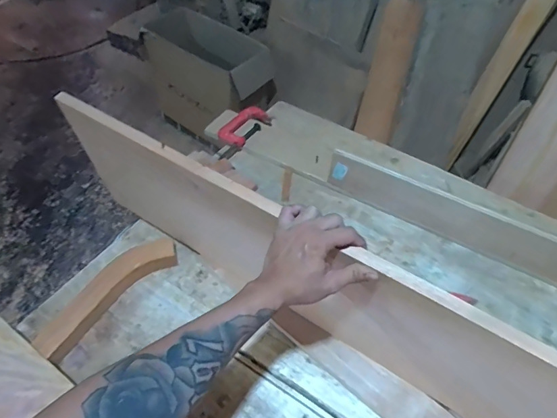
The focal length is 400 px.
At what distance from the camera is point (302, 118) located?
1.138 meters

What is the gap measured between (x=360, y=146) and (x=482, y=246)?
418mm

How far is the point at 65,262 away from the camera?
180.1 centimetres

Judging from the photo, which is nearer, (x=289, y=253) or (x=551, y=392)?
(x=289, y=253)

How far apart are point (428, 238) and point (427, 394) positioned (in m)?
0.368

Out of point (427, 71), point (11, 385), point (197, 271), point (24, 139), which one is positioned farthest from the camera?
point (24, 139)

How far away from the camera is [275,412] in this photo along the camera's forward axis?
694 mm

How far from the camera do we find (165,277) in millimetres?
852

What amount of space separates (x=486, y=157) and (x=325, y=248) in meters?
1.741

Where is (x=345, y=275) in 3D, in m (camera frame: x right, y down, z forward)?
(0.085, 0.084, 0.500)

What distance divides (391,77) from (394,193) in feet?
3.023

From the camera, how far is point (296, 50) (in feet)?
6.354

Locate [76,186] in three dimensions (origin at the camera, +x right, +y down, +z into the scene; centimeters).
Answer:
(-97.0, -11.3, 196.3)

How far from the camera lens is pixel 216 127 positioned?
1127mm

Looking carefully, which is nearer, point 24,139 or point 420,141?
point 420,141

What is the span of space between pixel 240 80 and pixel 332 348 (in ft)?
4.423

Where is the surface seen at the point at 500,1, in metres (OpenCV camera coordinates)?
(0.871, -0.811, 1.481)

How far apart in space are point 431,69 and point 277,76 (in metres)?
0.729

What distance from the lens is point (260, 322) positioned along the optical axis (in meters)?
0.474

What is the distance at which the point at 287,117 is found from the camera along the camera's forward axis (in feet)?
3.760

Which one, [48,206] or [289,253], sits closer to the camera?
[289,253]

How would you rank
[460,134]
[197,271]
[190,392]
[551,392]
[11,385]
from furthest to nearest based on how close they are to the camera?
[460,134] > [197,271] > [11,385] > [551,392] > [190,392]

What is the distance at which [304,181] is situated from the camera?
1017 millimetres
